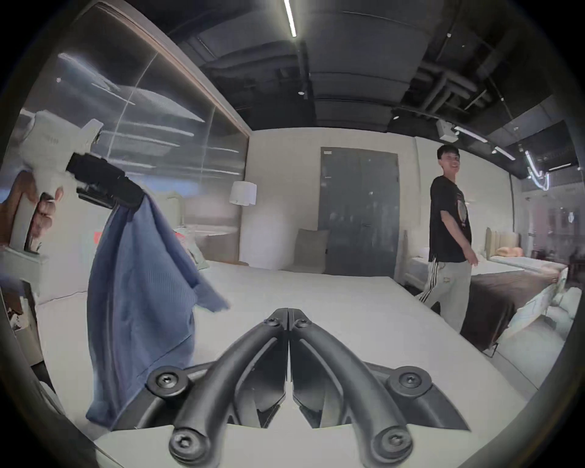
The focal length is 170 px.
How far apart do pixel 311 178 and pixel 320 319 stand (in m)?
2.60

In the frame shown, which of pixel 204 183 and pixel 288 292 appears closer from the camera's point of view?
pixel 288 292

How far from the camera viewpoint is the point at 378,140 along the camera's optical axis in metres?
2.63

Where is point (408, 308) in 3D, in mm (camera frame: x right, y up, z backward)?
(549, -348, -653)

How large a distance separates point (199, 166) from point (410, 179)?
3.37 m

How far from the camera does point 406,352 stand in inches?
14.34

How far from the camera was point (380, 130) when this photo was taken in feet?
8.44

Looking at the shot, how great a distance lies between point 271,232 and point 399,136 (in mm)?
3058

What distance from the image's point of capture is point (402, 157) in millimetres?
2572

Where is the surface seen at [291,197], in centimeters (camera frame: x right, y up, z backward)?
(-1.6, 63.1, -290.6)

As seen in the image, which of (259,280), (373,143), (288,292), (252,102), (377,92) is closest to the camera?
(288,292)

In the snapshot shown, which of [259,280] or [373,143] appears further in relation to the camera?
[373,143]

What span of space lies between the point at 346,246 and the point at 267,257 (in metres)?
1.36

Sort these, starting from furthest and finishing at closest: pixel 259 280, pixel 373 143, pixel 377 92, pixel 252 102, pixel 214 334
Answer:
pixel 252 102 → pixel 373 143 → pixel 377 92 → pixel 259 280 → pixel 214 334

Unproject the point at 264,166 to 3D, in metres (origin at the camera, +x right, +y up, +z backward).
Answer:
(-0.511, 1.240, -2.974)

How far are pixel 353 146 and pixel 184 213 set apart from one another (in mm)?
2841

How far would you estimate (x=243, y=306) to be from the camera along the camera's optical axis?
679 millimetres

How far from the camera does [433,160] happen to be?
2.43 meters

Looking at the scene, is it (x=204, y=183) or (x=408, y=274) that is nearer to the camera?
(x=204, y=183)

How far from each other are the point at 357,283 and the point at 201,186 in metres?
2.01

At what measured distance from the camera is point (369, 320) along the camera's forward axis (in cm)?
58.5

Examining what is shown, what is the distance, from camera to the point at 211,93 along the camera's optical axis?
63.94 inches

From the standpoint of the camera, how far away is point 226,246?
2618 mm
